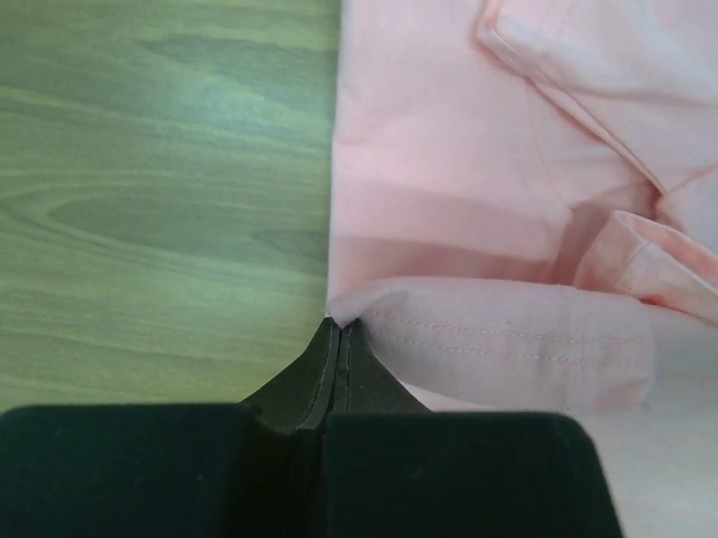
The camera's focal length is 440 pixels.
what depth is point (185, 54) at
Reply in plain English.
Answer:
That's 0.176 meters.
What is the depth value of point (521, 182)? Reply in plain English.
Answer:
Maybe 0.183 meters.
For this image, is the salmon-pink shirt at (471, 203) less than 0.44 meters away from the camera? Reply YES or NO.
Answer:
YES
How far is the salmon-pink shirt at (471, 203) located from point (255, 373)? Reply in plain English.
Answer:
I'd say 0.135 meters.
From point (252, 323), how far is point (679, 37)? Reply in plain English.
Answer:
They're about 0.208 meters apart.
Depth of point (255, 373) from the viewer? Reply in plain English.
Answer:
About 0.224 meters from the camera.
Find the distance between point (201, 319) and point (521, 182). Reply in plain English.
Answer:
Close to 0.161 meters.
